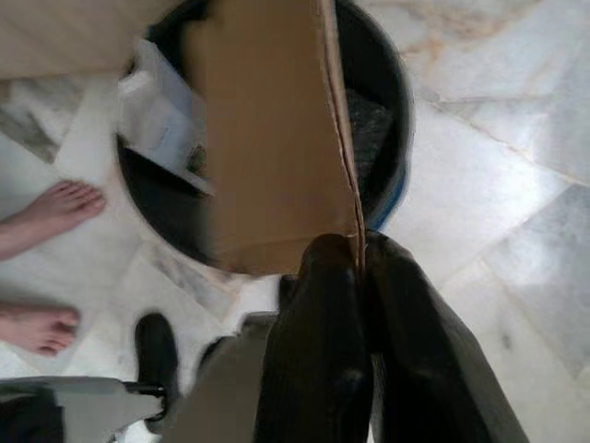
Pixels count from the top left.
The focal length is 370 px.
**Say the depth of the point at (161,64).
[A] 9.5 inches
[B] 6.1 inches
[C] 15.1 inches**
[C]

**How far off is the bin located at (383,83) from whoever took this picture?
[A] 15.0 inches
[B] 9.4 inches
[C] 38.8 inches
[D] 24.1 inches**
[A]

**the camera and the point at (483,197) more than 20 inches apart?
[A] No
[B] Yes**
[B]

